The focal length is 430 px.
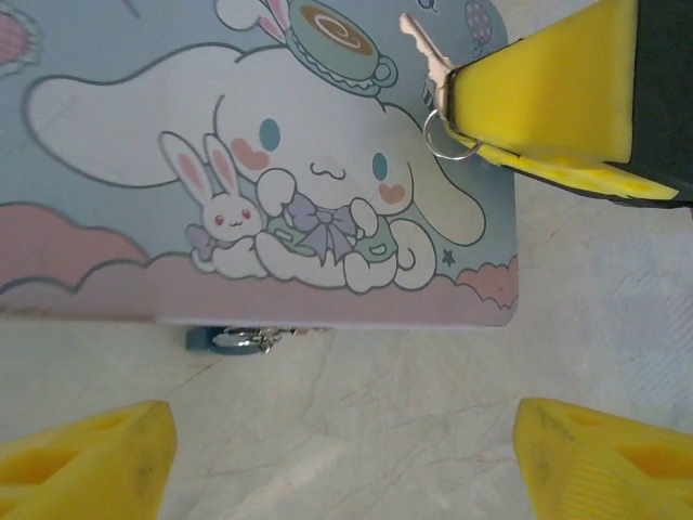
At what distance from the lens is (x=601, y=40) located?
87 mm

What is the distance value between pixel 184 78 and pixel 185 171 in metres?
0.021

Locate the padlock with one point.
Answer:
[233,338]

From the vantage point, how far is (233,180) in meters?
0.096

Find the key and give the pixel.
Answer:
(417,39)

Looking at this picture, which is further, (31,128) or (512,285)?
(512,285)

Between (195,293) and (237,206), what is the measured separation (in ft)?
0.071

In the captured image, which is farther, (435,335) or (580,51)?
(435,335)

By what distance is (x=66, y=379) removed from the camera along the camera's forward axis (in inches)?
5.37

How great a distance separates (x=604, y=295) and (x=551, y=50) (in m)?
0.318

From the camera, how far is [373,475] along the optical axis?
0.199 m

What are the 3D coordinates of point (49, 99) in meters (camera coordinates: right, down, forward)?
(-0.054, -0.030, 0.077)

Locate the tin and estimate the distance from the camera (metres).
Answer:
(130, 141), 0.085 metres

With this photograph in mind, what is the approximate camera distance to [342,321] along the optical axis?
0.358 ft

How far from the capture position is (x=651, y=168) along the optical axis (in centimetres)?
9.1

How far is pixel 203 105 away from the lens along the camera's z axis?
0.309 feet

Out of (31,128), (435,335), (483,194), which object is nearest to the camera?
(31,128)

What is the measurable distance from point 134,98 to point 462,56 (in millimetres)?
114

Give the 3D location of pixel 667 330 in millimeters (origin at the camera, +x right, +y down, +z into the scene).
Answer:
(322, 68, 414)

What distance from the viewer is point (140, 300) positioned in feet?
0.270
